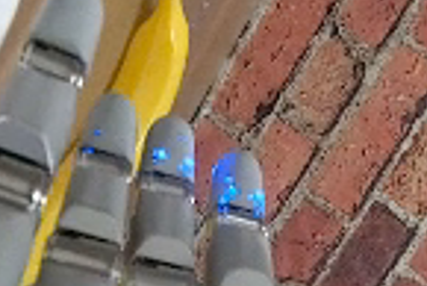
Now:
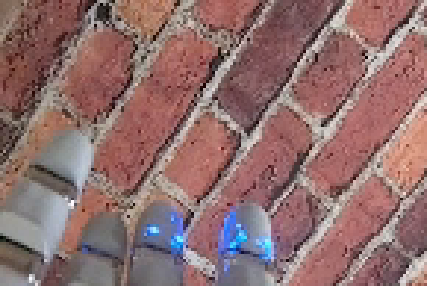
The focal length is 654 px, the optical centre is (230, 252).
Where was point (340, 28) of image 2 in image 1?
[404, 273]
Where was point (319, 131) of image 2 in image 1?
out of view
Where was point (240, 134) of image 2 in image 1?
out of view
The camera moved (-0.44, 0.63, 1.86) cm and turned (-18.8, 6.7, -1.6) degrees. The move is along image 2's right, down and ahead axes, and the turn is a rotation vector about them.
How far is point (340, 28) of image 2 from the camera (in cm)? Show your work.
Match in image 1: (404, 273)
Lens distortion: small, but non-square pixels can throw off triangulation
Depth ≈ 70.3 cm
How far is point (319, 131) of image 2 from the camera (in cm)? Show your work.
Match in image 1: out of view, so can't triangulate
Depth ≈ 74.5 cm
